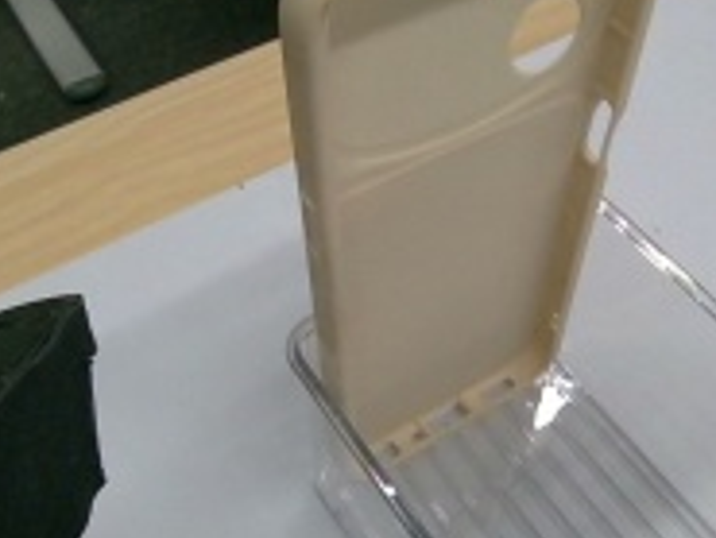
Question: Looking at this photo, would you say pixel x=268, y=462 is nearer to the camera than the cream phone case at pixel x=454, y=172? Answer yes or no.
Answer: No.

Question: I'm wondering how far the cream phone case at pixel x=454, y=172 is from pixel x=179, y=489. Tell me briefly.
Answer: Roughly 5.3 in in a straight line.

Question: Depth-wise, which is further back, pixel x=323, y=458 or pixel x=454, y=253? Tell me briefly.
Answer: Probably pixel x=323, y=458.

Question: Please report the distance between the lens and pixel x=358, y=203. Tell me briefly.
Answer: About 7.2 in from the camera.

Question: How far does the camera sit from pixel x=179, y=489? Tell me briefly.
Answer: 10.2 in from the camera.

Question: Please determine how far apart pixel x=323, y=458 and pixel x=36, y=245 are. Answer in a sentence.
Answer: That's roughly 6.4 in.

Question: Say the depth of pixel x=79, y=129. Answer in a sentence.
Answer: That's 15.5 in.

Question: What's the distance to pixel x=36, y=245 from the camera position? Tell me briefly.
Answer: Looks like 13.7 in.

